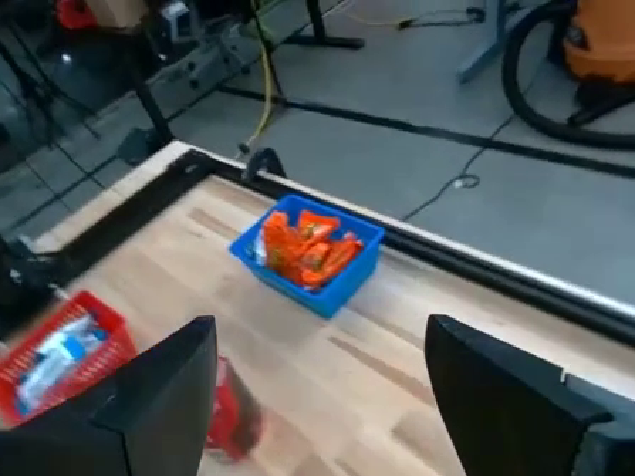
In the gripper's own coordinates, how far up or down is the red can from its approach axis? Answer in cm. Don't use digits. down by twenty-two centimetres
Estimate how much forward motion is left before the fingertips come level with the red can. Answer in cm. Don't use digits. twenty-two centimetres
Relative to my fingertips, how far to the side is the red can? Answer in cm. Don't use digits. left by five centimetres
